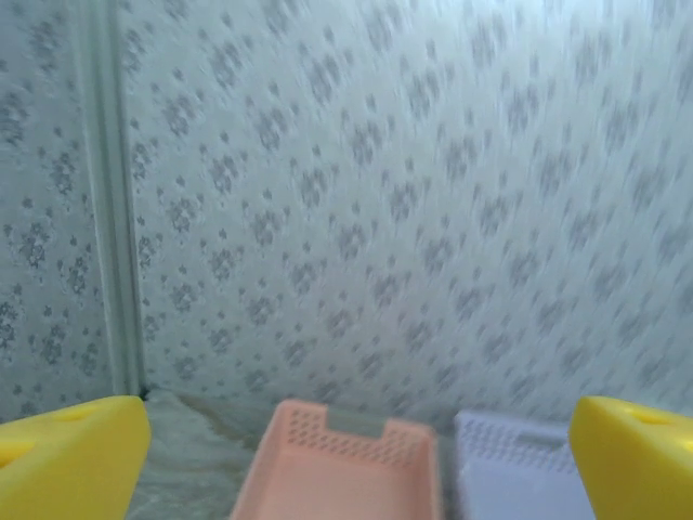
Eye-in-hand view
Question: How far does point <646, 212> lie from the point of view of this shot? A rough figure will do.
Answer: Around 524 mm.

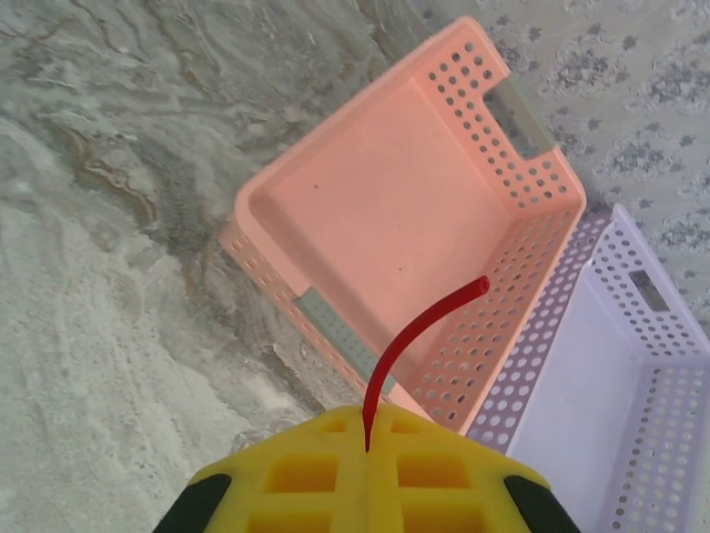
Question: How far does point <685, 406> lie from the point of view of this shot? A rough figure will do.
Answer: Around 499 mm.

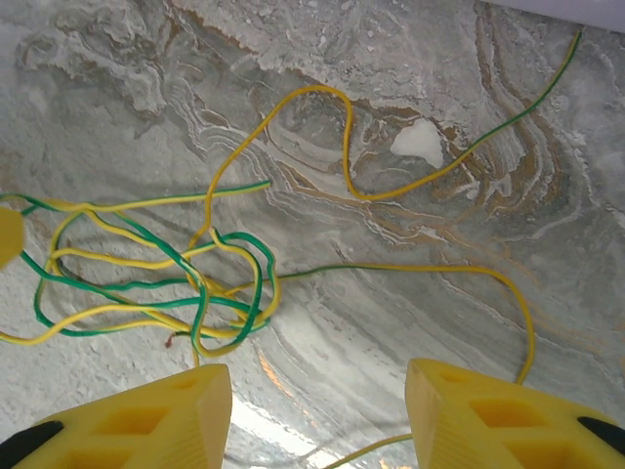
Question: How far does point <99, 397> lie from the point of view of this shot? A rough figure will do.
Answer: Around 176 mm.

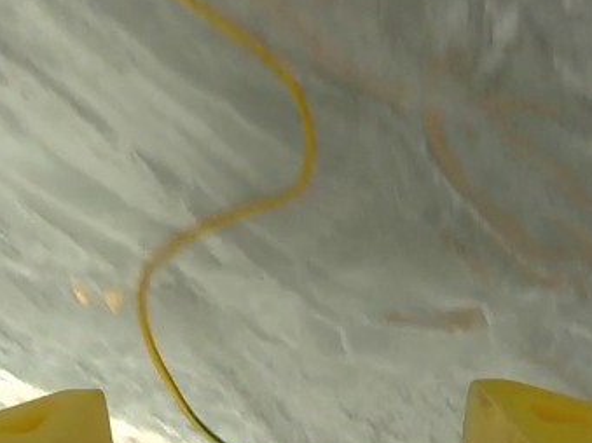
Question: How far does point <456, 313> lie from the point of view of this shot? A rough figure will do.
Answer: Around 167 mm.

